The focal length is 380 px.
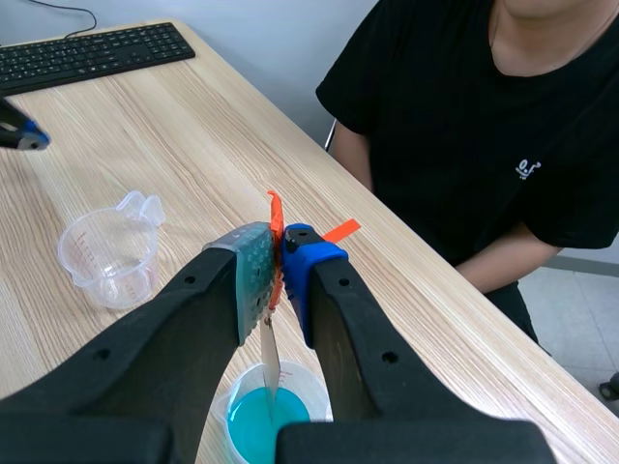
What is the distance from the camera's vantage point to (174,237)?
0.502 m

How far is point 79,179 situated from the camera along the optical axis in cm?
53.1

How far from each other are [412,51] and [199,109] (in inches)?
14.45

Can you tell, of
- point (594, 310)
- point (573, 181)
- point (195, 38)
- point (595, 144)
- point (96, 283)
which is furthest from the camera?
point (594, 310)

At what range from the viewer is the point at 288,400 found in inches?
14.55

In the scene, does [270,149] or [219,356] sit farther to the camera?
[270,149]

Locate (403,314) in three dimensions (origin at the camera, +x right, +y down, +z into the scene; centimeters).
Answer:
(11.4, 11.0, 49.1)

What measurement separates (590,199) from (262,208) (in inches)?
18.73

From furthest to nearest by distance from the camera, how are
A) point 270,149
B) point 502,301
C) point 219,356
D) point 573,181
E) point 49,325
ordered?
point 502,301 > point 270,149 > point 573,181 > point 49,325 > point 219,356

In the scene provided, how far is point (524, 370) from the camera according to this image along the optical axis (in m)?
0.472

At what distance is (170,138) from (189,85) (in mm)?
151

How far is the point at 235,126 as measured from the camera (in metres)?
0.653

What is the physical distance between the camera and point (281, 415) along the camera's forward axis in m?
0.365

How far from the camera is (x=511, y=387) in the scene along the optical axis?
1.495 feet

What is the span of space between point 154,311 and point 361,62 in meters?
0.622

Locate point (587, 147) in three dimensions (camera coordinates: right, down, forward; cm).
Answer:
(35.8, -10.9, 49.2)

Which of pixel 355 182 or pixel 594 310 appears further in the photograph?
pixel 594 310

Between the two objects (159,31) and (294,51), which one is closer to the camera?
(159,31)

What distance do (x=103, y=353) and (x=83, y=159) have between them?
59.0 centimetres

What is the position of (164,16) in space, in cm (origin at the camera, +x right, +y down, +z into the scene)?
(-33.4, -47.2, 82.8)

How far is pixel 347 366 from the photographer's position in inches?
2.80

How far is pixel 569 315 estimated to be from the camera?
1392 millimetres

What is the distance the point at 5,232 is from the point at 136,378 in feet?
1.760
